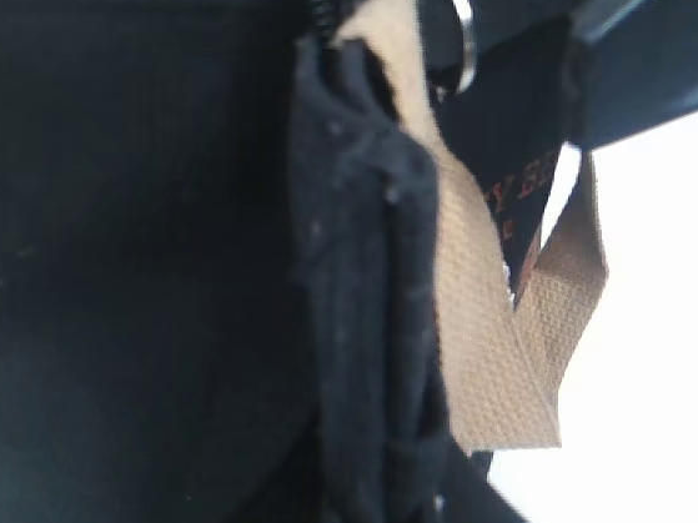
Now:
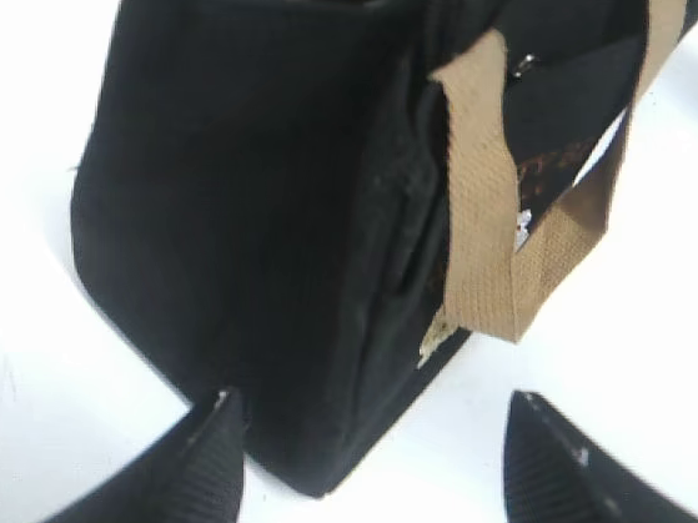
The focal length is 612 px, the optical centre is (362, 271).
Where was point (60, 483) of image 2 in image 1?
out of view
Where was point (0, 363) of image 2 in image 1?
out of view
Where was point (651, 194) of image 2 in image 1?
[612, 220]
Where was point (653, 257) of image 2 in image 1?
[644, 287]
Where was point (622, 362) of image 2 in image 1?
[662, 420]
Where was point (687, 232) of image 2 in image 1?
[666, 252]
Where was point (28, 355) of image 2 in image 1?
out of view
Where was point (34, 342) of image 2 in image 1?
out of view
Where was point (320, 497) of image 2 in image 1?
out of view
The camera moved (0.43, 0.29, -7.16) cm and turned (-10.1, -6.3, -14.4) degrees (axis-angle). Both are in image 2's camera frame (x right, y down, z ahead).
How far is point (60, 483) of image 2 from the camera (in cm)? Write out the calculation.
In image 1: out of view, so can't triangulate
Depth by eye ≈ 25.3 cm
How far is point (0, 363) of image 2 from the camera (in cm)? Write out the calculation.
In image 1: out of view, so can't triangulate
Depth by eye ≈ 26.8 cm
